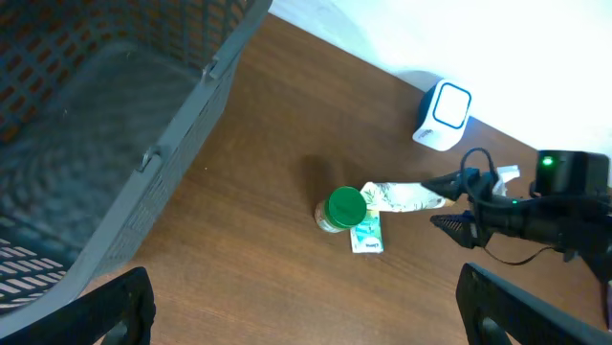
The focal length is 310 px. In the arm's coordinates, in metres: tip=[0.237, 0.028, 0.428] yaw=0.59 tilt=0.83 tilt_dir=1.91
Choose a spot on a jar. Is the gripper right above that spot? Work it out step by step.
Jar: at (340, 210)
Where the gripper would land: (232, 281)
Gap right in the image ≈ 0.156 m
Gap up in the image ≈ 0.111 m
Image right, in the arm's axes = (cos(yaw), sin(yaw)) = (cos(0.59), sin(0.59)) = (0.831, 0.556)
Image up, in the arm's axes = (-sin(yaw), cos(yaw)) = (-0.556, 0.831)
Move = gap right · image right + gap up · image up = 0.156 · (0.831, 0.556) + 0.111 · (-0.556, 0.831) = (0.068, 0.179) m
Target = tip + move = (0.237, 0.028) + (0.068, 0.179) = (0.305, 0.207) m
Length of the move = √(0.068² + 0.179²) = 0.191 m
Lined up (within 0.02 m)? 0.191 ≥ 0.02, so no
